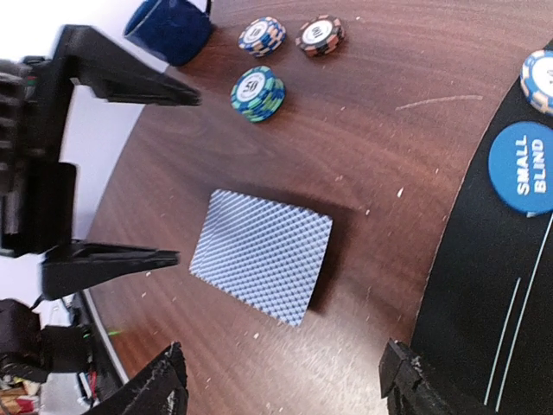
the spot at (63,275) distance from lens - 0.110 metres
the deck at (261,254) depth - 0.173 metres
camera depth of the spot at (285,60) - 0.232 metres
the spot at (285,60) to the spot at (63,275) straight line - 0.226 metres
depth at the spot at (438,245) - 0.133 metres
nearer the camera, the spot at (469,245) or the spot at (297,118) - the spot at (469,245)
